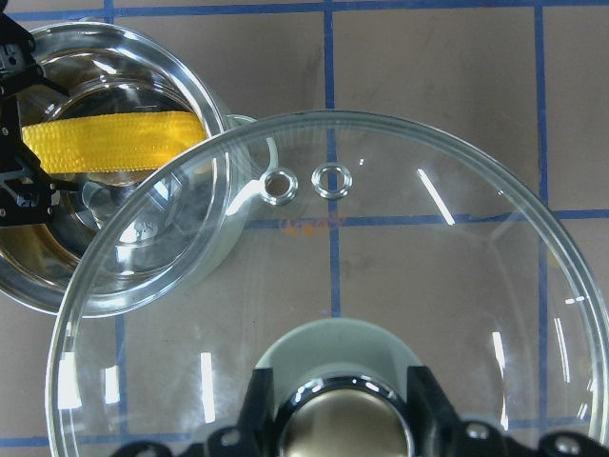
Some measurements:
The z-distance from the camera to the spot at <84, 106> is 17.1 inches.
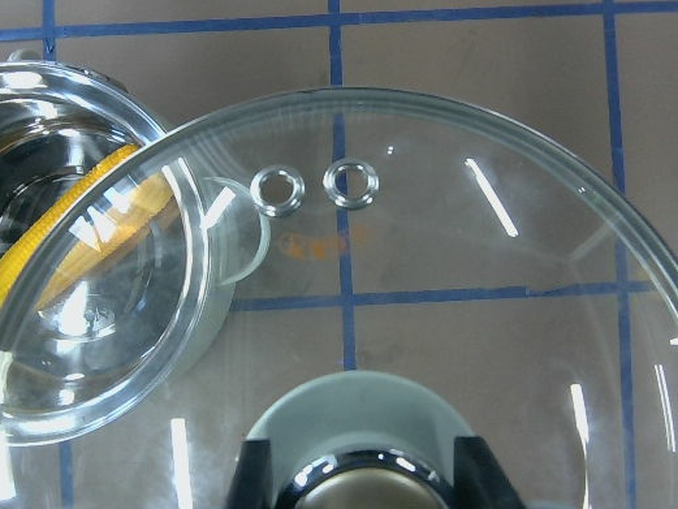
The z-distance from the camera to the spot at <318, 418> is 6.0 inches.
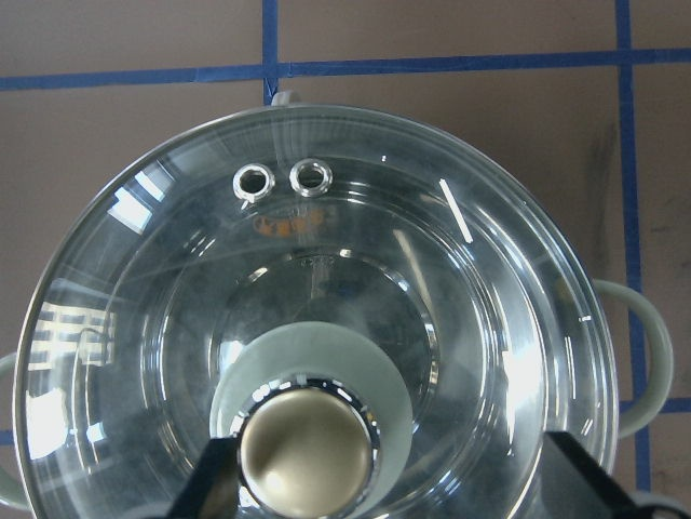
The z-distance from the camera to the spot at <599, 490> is 4.4 inches.
